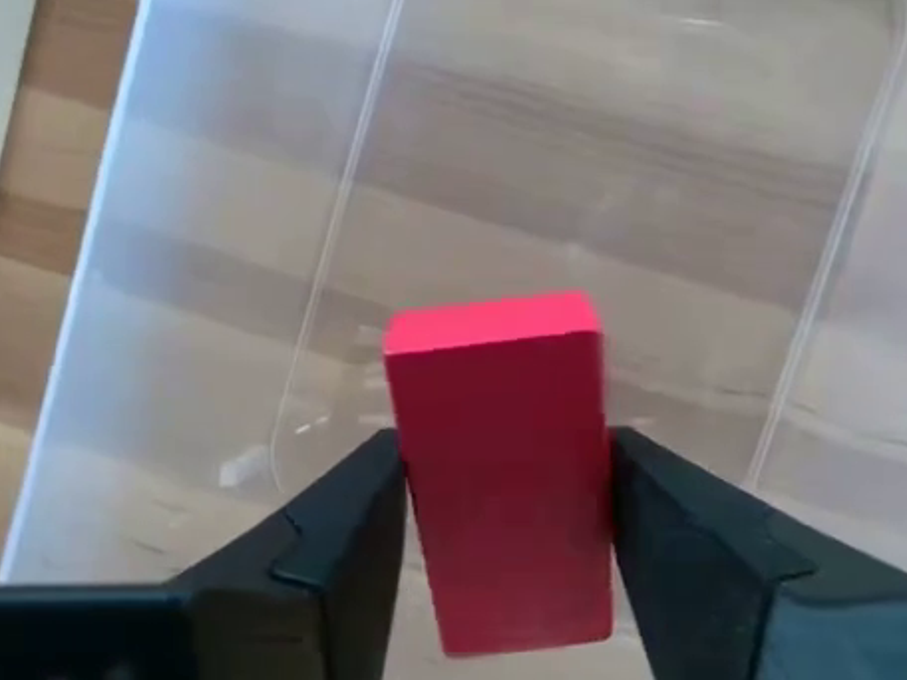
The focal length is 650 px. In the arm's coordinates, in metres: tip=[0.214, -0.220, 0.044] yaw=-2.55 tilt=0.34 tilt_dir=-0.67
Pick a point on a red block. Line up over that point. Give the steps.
Red block: pixel (502, 462)
Where the gripper would land: (512, 454)
Error right in the picture ≈ -0.001 m
Error up in the picture ≈ 0.003 m
Picture right, in the arm's axes = (cos(yaw), sin(yaw)) = (cos(-2.55), sin(-2.55)) = (-0.830, -0.558)
Picture up, in the arm's axes = (-sin(yaw), cos(yaw)) = (0.558, -0.830)
Move = error right × picture right + error up × picture up = -0.001 × (-0.830, -0.558) + 0.003 × (0.558, -0.830) = (0.003, -0.002) m
New position = tip + move = (0.214, -0.220) + (0.003, -0.002) = (0.217, -0.222) m
Distance to move = √(0.003² + (-0.002)²) = 0.004 m
Lined up before moving (within 0.02 m)? 0.004 < 0.02, so yes
